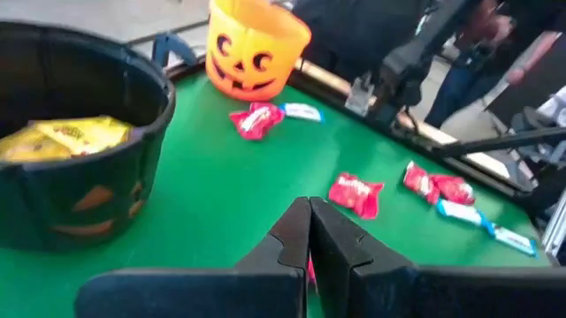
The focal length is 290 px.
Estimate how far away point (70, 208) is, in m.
0.193
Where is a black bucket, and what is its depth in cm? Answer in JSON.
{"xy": [75, 75], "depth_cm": 28.0}
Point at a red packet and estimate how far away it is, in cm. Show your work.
Location: (256, 120)
Edges: (237, 130), (279, 109)
Apparent size = √((279 - 237)² + (130 - 109)²) = 47 px
Physical size ≈ 7.7 cm
Distance = focal length · physical size / apparent size = 290 · 7.7 / 47 = 47.5 cm
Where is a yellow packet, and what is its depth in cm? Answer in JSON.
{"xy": [26, 147], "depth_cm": 23.8}
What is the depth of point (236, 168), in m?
0.398
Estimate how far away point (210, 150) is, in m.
0.405
